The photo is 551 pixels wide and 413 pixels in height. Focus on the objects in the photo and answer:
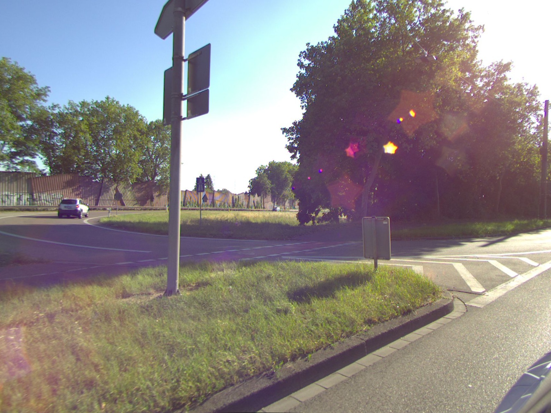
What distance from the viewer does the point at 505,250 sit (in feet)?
39.6

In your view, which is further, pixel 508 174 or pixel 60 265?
pixel 508 174

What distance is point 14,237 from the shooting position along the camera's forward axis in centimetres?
1329

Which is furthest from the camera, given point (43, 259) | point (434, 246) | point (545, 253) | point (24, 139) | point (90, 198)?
point (90, 198)

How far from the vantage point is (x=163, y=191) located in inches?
2580

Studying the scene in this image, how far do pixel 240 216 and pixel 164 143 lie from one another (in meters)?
26.2

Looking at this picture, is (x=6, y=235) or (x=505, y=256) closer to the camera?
(x=505, y=256)

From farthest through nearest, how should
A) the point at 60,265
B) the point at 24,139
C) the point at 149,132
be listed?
the point at 149,132, the point at 24,139, the point at 60,265

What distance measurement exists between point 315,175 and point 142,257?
53.0 feet

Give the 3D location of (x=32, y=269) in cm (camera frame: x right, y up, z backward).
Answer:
(-550, -138, -752)

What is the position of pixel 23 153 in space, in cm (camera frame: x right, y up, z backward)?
(-3254, 659, -4270)

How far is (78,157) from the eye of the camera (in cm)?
4681

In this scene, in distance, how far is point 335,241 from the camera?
1549cm

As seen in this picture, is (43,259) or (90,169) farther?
(90,169)

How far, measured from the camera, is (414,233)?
1851 centimetres

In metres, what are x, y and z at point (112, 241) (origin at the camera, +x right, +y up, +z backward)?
(-6.49, -1.34, -13.36)

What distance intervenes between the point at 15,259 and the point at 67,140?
4399 cm

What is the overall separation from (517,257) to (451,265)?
11.1 feet

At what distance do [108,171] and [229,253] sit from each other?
48537 mm

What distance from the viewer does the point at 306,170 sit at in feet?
86.7

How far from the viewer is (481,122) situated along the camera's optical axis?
2696cm

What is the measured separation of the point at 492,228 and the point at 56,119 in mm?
49065

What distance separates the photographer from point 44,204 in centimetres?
4244
